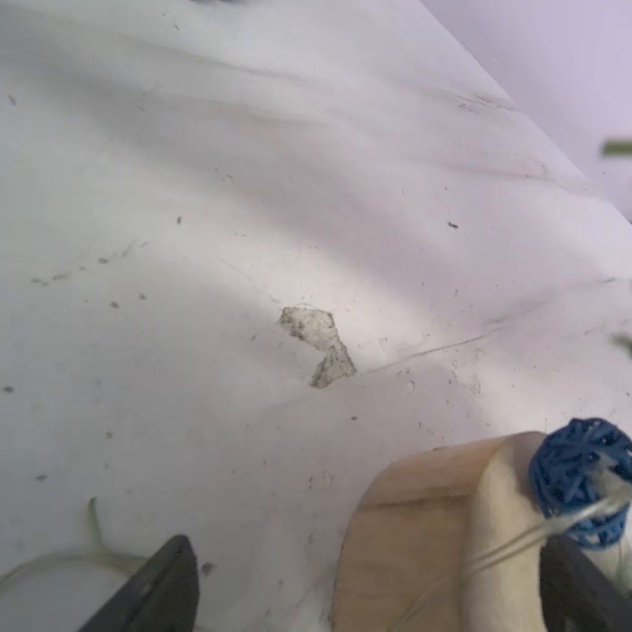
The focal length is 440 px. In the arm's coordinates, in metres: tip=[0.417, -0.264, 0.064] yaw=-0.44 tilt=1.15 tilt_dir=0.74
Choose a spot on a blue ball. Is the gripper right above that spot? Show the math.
Blue ball: pixel (586, 480)
Spot straight below the gripper: (280, 566)
Error right in the image ≈ 0.043 m
Error up in the image ≈ 0.017 m
Image right, in the arm's axes = (cos(yaw), sin(yaw)) = (cos(-0.44), sin(-0.44)) = (0.905, -0.426)
Image up, in the arm's axes = (-sin(yaw), cos(yaw)) = (0.426, 0.905)
Move = error right * image right + error up * image up = 0.043 * (0.905, -0.426) + 0.017 * (0.426, 0.905) = (0.046, -0.003) m
Target = tip + move = (0.417, -0.264) + (0.046, -0.003) = (0.463, -0.267) m
Distance to move = sqrt(0.046^2 + (-0.003)^2) = 0.046 m
Lined up (within 0.02 m)? 0.046 >= 0.02, so no
